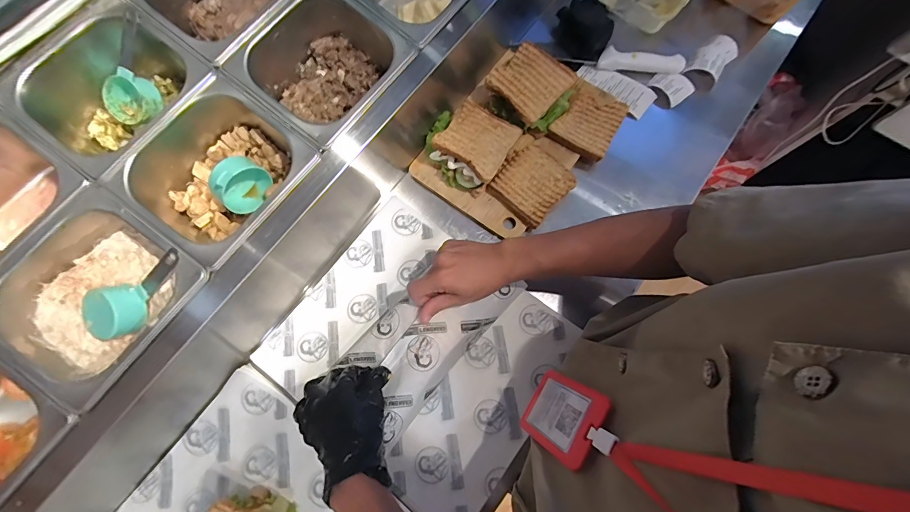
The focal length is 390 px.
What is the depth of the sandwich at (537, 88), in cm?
58.6
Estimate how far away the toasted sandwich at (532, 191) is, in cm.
56.5
